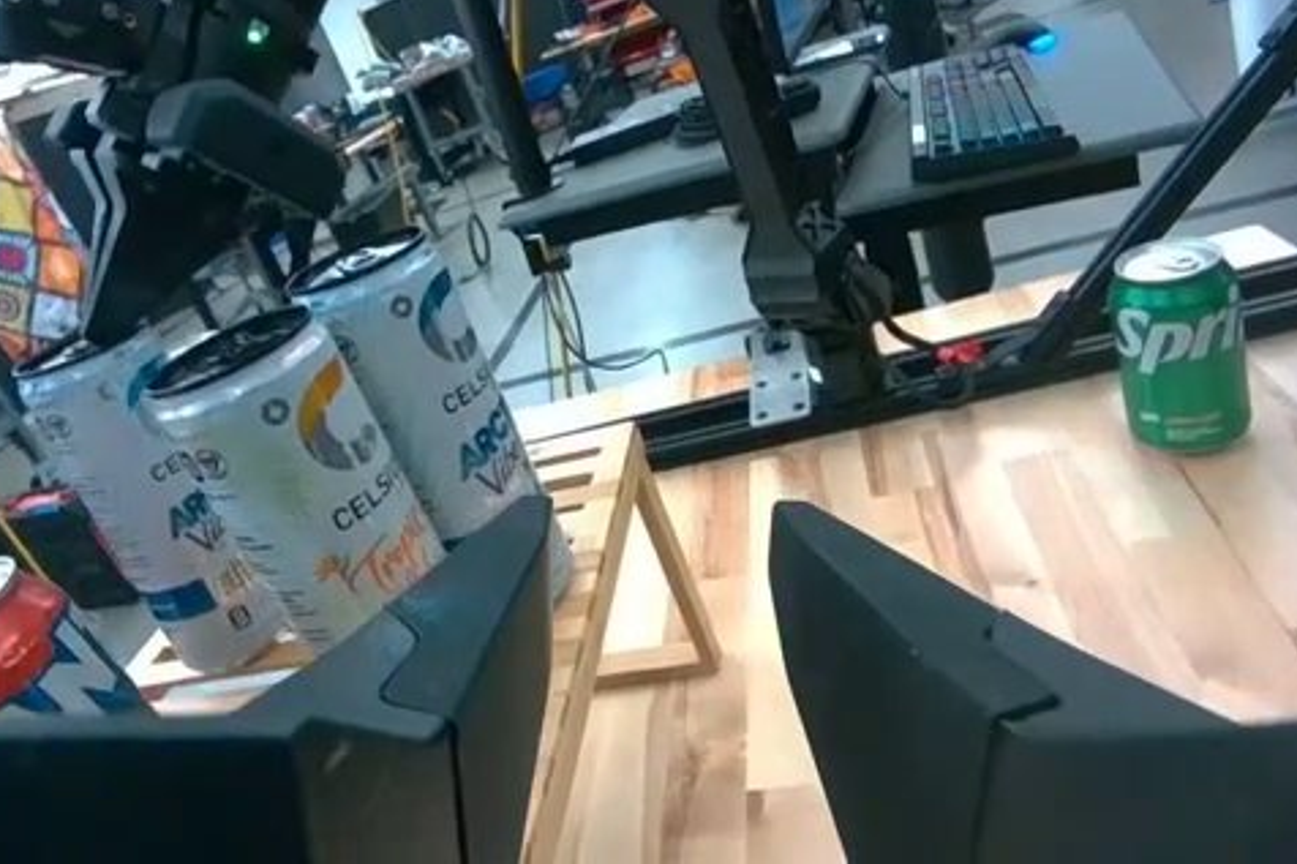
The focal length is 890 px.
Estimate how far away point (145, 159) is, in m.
0.332
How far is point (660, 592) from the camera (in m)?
0.611
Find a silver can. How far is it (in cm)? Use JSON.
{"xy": [134, 478], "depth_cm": 37.0}
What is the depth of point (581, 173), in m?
1.242
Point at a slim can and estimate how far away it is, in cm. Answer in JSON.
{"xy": [257, 399], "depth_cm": 25.0}
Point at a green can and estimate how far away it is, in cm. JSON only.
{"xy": [1178, 287], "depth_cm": 49.9}
